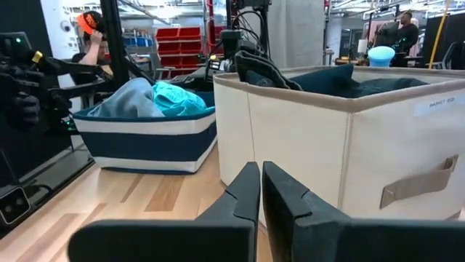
Along the viewing direction, how far away is the turquoise garment at column 178, row 102? Use a full sentence.
The z-distance from the camera to the turquoise garment at column 178, row 102 is 52.7 cm.
From the jaws, how far left or right is the turquoise garment at column 178, row 102? Use a full sentence.
In the left-right direction, the turquoise garment at column 178, row 102 is displaced from the claw by 14.1 cm to the left.
